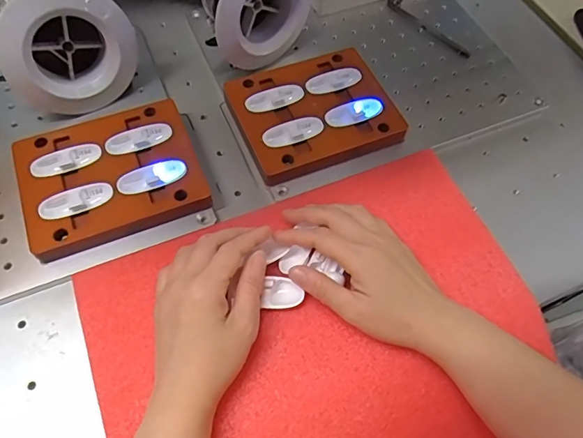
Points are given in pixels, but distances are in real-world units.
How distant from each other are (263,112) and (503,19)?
328 mm

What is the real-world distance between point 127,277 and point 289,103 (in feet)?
0.724

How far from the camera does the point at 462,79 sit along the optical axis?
493 mm

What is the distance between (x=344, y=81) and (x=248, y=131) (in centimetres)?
11.5

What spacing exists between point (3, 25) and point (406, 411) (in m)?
0.441

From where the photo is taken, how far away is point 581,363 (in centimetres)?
65.4

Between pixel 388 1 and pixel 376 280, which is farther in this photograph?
pixel 388 1

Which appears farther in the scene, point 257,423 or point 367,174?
point 367,174

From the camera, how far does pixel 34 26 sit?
377 mm

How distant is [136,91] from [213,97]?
0.259 ft

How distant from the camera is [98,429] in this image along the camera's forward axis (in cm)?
31.6

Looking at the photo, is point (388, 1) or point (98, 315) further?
point (388, 1)

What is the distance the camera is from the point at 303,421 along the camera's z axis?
0.324m

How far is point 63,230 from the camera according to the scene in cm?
36.7

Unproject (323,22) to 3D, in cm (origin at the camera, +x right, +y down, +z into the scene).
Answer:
(3.8, -23.0, 52.5)

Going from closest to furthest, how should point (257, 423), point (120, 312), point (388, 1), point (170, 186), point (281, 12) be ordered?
point (257, 423) < point (120, 312) < point (170, 186) < point (281, 12) < point (388, 1)

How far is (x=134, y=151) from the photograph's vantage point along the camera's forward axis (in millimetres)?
408

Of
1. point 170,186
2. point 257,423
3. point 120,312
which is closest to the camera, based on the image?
point 257,423

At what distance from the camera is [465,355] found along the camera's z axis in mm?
309

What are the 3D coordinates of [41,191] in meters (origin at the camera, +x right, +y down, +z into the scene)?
(-0.213, -0.023, 0.382)

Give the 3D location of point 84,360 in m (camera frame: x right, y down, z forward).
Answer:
(-0.156, 0.107, 0.340)

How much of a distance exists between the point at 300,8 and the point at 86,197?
0.910 feet

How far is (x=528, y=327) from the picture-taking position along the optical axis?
1.201 ft
